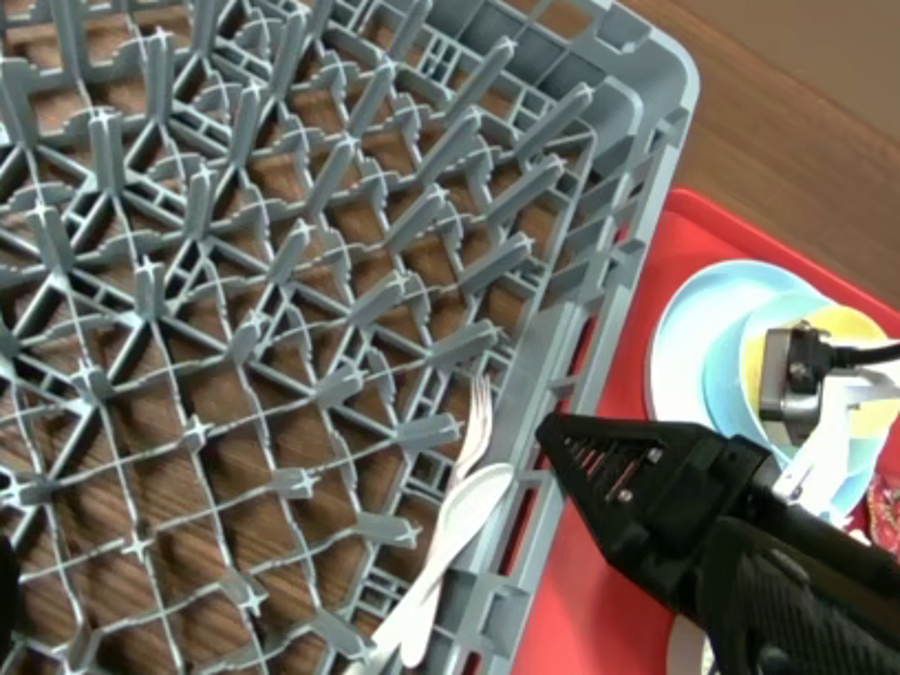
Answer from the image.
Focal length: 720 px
how much further forward from fingertips to the white spoon @ (473,501)
(Unit: m)
roughly 0.211 meters

What lateral offset separates the white spoon @ (473,501) from the gripper's fingertips, in m?
right: 0.058 meters

